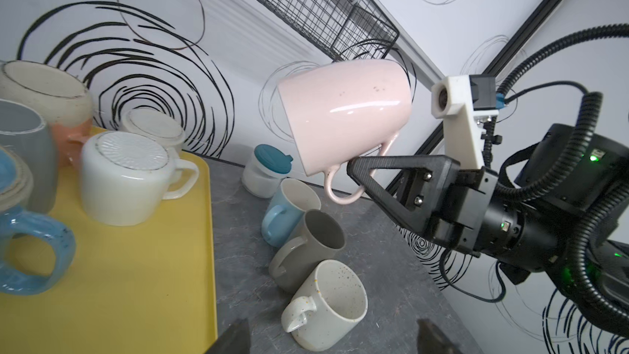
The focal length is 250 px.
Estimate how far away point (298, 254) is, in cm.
36.6
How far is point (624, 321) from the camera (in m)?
0.189
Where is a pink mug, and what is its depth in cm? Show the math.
Location: (345, 114)
Endpoints: (296, 147), (411, 110)
Span in pixels = √((411 - 296)² + (147 - 110)²) = 121 px
True span ≈ 10.0 cm
Distance from the camera = focal length · true span / span in pixels = 250 · 10.0 / 121 = 20.7 cm
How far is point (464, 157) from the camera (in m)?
0.227
